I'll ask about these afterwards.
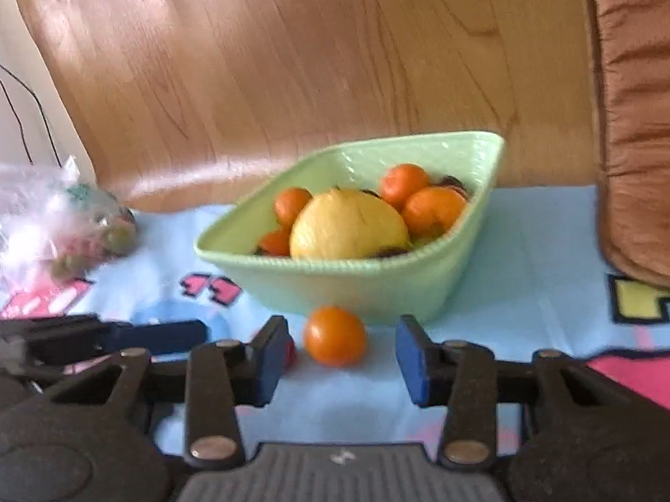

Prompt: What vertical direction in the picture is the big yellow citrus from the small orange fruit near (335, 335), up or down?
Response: Up.

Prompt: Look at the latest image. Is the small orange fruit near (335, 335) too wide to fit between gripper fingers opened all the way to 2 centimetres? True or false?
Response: True.

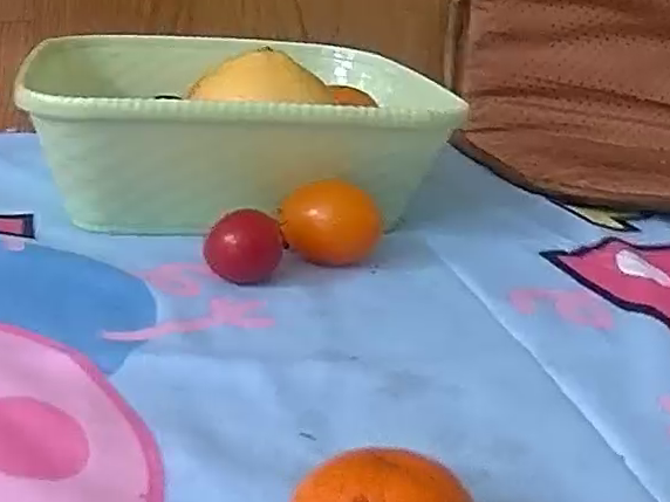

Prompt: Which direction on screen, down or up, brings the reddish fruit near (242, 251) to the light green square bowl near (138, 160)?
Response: Up.

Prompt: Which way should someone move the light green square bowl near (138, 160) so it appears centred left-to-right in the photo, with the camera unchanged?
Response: Right.

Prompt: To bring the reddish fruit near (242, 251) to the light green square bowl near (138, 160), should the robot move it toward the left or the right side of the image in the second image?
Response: Left.

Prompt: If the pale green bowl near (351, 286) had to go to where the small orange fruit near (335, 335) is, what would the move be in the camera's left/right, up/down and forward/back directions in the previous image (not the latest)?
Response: Left: 0.7 centimetres, down: 2.3 centimetres and back: 0.2 centimetres.

